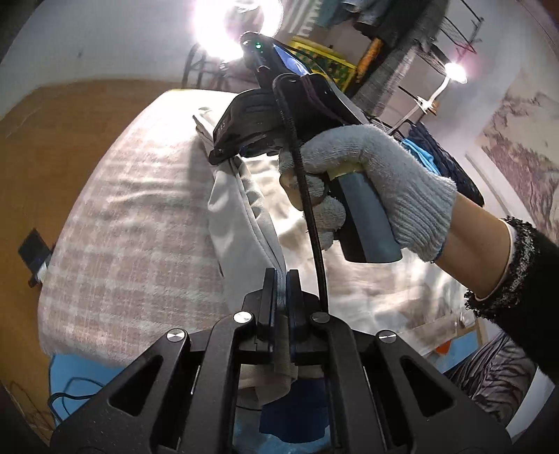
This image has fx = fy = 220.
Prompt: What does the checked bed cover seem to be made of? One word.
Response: Fabric

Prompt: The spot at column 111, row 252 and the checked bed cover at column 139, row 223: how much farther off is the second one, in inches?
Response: approximately 1.3 inches

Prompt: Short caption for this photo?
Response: Gloved hand holding a gripper over a bed

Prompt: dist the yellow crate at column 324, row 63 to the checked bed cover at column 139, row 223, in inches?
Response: approximately 42.9 inches

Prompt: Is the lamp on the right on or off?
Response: It's on

